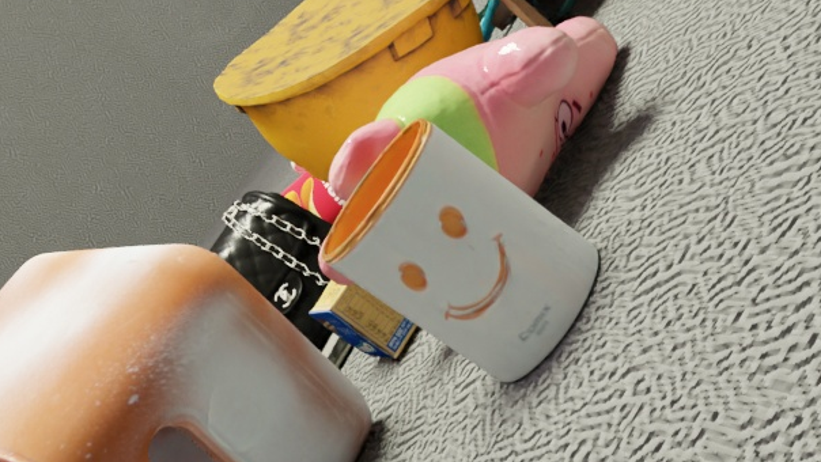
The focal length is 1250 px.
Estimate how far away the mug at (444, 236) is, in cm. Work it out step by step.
Edge pixels: (356, 185), (575, 321)
Physical size: about 12.2 cm
Size in the image = sqrt((575 - 356)^2 + (321 - 185)^2) = 258 px
Distance = focal length * physical size / size in the image = 1250 * 12.2 / 258 = 59.1 cm
